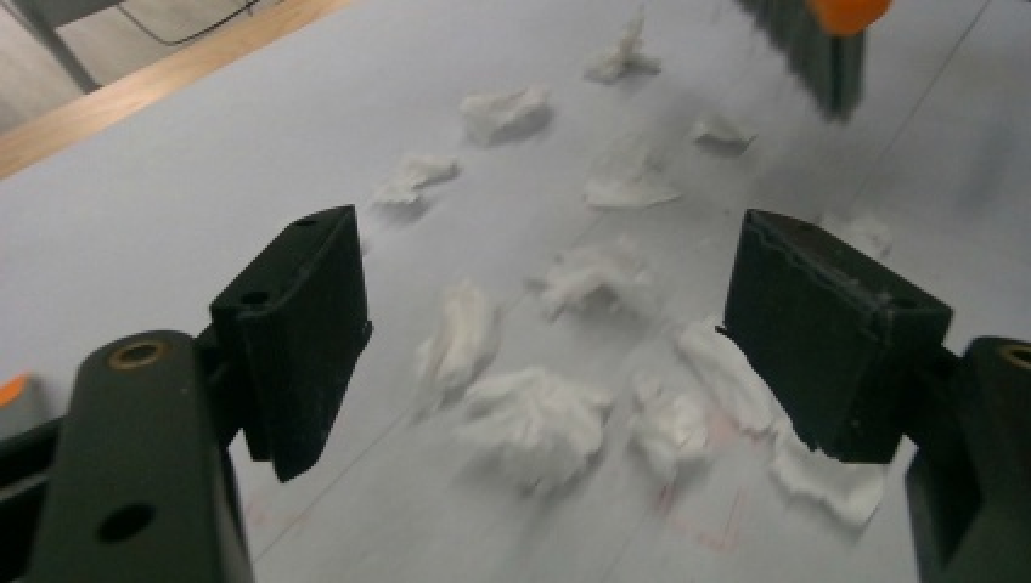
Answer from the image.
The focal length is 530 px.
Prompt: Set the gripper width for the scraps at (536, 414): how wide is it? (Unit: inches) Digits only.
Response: 2.1

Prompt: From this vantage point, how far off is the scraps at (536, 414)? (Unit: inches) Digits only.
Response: 7.8

